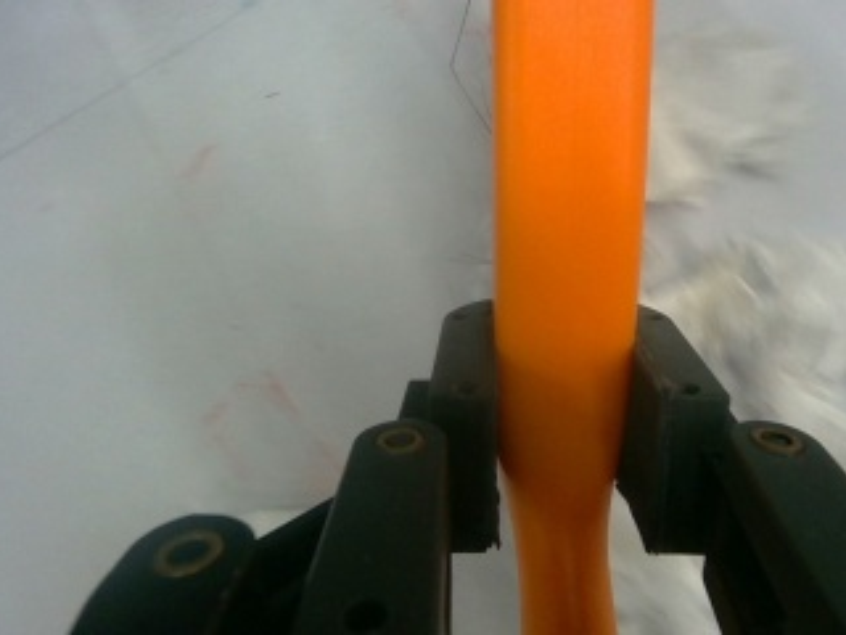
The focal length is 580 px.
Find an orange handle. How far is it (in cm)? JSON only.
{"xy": [569, 43], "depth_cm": 7.6}
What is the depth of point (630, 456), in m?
0.087
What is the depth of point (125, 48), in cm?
18.9
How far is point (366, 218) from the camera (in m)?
0.172
